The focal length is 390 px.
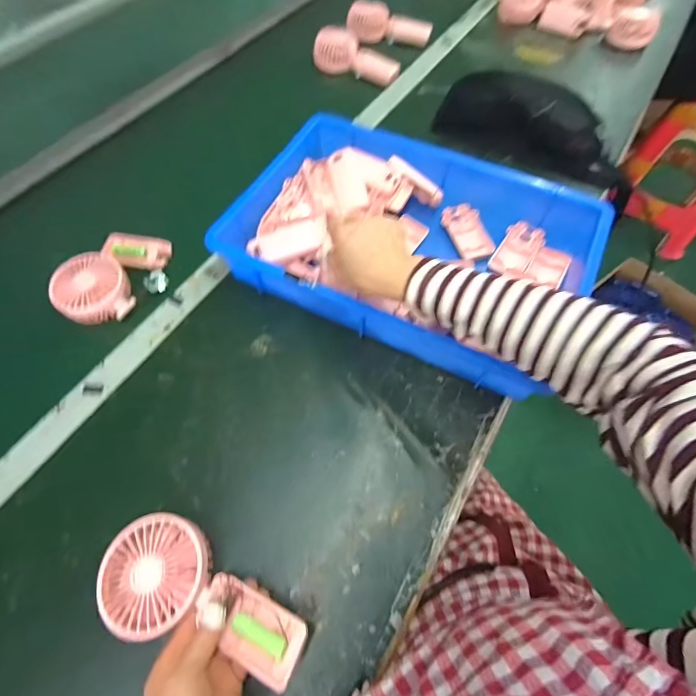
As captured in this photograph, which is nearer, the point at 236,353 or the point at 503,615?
the point at 503,615

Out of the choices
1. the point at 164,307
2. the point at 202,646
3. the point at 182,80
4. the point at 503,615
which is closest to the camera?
the point at 503,615

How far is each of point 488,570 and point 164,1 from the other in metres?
1.591

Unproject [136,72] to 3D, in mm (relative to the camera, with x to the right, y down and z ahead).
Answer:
(-653, -853, 1199)

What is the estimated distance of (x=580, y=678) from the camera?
0.198 metres

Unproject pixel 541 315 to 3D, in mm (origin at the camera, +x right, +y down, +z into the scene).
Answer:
(155, -26, 312)

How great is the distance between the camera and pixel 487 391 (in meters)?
0.460

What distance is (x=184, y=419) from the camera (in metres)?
0.450

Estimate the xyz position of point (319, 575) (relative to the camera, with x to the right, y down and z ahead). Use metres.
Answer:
(-0.027, 0.218, 0.371)

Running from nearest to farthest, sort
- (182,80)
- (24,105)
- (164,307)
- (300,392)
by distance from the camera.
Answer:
(300,392)
(164,307)
(182,80)
(24,105)

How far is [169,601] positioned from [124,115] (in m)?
0.817

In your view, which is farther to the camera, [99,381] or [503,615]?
[99,381]

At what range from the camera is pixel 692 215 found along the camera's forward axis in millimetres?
1333

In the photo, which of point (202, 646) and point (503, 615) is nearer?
point (503, 615)

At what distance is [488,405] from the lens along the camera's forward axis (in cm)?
45.2

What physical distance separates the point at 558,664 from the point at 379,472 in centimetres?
22.0

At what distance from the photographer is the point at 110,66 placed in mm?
1151

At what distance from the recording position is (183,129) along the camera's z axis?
2.625 feet

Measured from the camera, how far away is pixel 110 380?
0.464 m

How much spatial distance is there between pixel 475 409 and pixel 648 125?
1510mm

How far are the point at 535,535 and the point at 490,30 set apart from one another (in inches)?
40.53

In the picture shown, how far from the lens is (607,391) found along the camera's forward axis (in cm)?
28.8

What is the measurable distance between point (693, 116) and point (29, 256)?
5.864 ft
